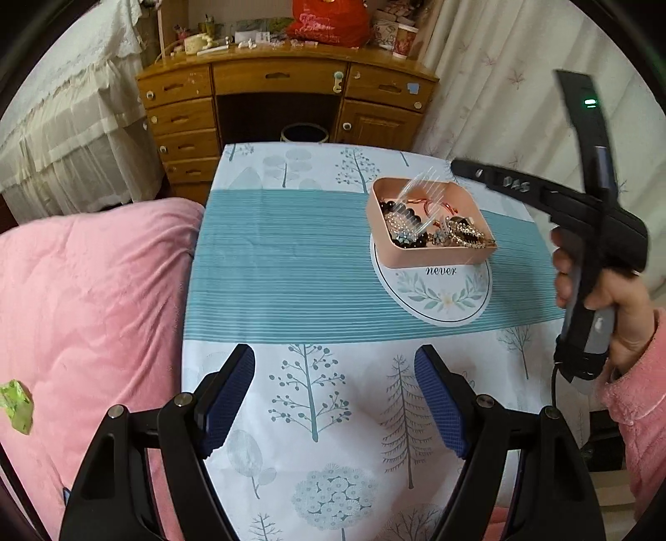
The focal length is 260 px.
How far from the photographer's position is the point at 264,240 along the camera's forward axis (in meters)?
0.323

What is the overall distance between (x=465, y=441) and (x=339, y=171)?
0.416 meters

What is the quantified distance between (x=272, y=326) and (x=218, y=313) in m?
0.066

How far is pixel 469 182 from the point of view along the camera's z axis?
0.457 metres

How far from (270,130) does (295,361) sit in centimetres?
137.2

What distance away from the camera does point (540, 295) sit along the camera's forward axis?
0.354m

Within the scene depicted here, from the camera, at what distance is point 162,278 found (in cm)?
43.3

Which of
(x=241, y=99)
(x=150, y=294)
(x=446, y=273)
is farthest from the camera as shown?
(x=241, y=99)

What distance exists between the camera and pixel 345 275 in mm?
317

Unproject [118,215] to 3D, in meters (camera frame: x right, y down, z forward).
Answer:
(-0.527, -0.164, 0.453)

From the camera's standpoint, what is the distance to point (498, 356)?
29.2 cm

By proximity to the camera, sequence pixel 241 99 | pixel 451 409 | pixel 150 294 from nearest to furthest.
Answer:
pixel 451 409
pixel 150 294
pixel 241 99

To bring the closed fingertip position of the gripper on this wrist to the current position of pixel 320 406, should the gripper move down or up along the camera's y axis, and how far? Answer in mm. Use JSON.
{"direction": "down", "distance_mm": 94}

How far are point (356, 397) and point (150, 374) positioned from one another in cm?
37.1

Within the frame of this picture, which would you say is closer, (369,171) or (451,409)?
(451,409)

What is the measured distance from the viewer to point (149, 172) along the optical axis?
3.111 feet

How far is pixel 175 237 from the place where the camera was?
0.470 m

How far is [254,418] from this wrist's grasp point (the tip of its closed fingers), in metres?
0.164

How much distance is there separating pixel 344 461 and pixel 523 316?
13.53 inches

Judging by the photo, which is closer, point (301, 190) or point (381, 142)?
point (301, 190)

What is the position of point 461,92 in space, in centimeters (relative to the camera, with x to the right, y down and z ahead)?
(43.4, -63.3, 59.7)

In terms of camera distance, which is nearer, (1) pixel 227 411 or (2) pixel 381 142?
(1) pixel 227 411

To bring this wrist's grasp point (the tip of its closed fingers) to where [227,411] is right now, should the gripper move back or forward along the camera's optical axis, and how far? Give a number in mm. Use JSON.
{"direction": "back", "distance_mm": 48}

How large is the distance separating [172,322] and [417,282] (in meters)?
0.438

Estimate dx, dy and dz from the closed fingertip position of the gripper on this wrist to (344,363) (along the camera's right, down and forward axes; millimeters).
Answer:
(14, 53, 138)

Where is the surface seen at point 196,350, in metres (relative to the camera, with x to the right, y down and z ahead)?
(-0.150, 0.076, 0.250)

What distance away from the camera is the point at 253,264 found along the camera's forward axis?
306 millimetres
